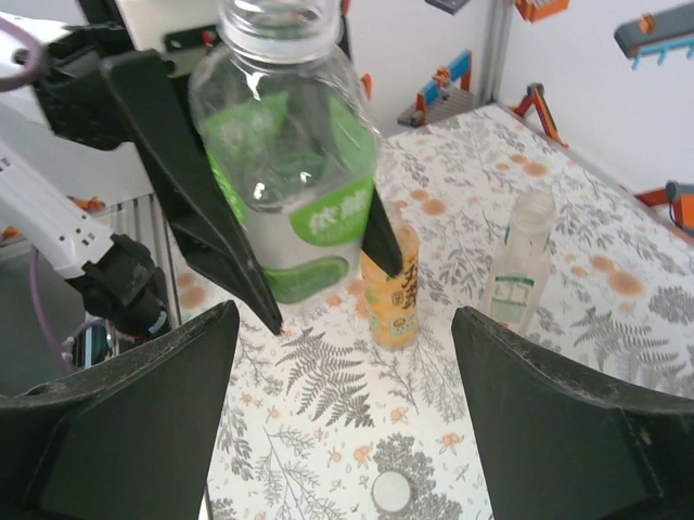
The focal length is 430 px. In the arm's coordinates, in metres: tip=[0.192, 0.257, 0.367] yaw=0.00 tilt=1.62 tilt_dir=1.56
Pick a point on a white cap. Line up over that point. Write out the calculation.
White cap: at (273, 31)
Spot straight below the gripper: below the picture
Offset right in the picture ≈ -0.010 m
Offset up in the picture ≈ 0.029 m
Picture right, in the arm's axes = (cos(yaw), sin(yaw)) = (cos(0.00), sin(0.00)) = (1.000, 0.000)
Picture up, in the arm's axes = (-sin(yaw), cos(yaw)) = (0.000, 1.000)
Move = offset right × picture right + offset up × picture up = -0.010 × (1.000, 0.000) + 0.029 × (0.000, 1.000) = (-0.010, 0.029) m
Goal = tip + move = (0.192, 0.257) + (-0.010, 0.029) = (0.182, 0.286) m
Length of the move = √((-0.010)² + 0.029²) = 0.031 m
Lined up before the move (within 0.02 m)? 0.031 ≥ 0.02, so no
